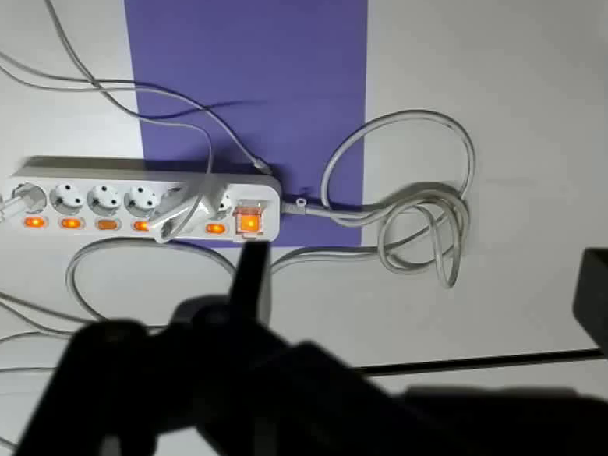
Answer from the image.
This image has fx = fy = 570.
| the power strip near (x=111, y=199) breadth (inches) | 3.1 |
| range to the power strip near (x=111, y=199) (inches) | 26.1 |
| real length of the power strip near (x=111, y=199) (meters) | 0.310 |
